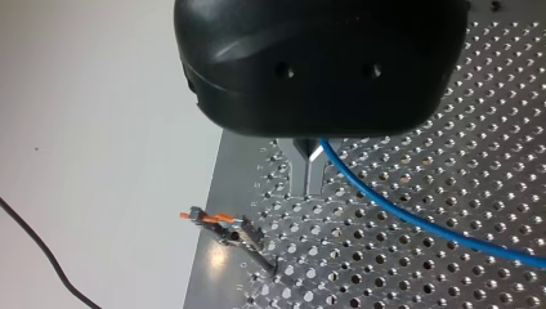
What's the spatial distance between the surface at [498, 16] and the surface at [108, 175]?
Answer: About 18.3 in.
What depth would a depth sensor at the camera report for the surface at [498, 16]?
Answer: Roughly 17.0 in from the viewpoint.
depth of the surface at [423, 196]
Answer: Roughly 14.4 in.
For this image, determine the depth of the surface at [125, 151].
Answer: Maybe 17.3 in.
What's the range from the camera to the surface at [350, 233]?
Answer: 14.2 in.
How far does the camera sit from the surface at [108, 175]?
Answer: The camera is 16.9 in from the surface at [108, 175].
